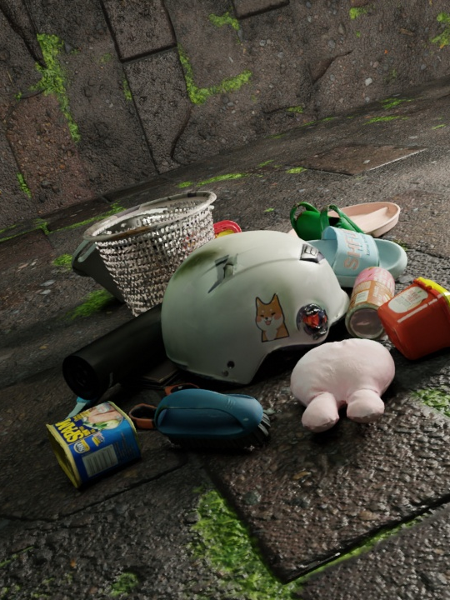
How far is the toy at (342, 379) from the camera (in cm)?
85.2
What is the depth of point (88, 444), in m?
0.87
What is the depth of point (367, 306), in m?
1.02
